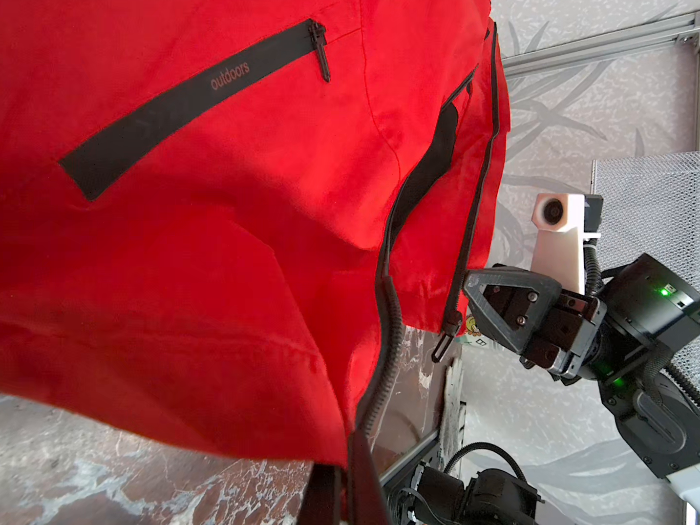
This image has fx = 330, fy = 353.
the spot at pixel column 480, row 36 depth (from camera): 369 millimeters
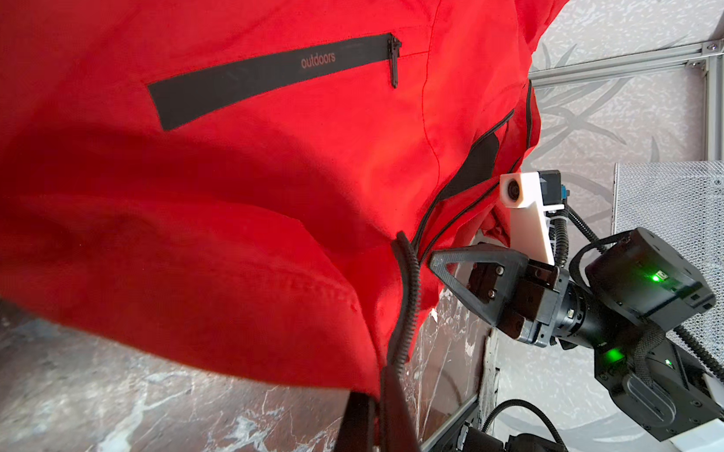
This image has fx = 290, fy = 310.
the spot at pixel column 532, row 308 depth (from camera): 239 millimeters
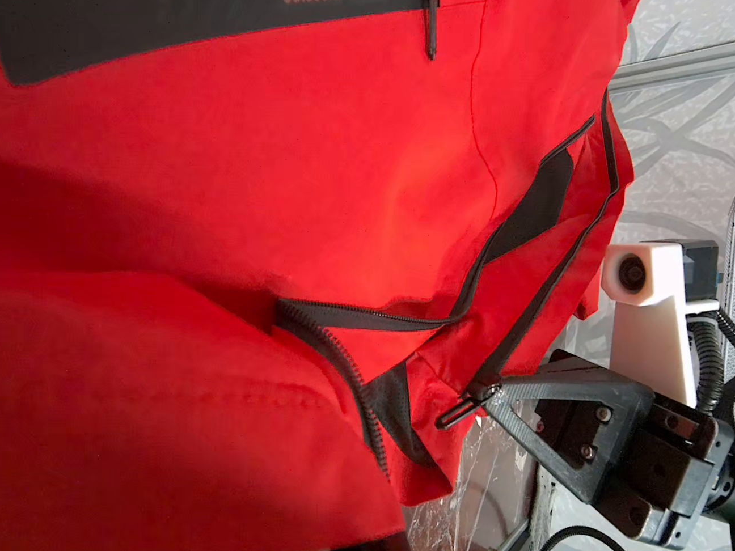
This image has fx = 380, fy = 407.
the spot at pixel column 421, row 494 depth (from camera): 206 millimeters
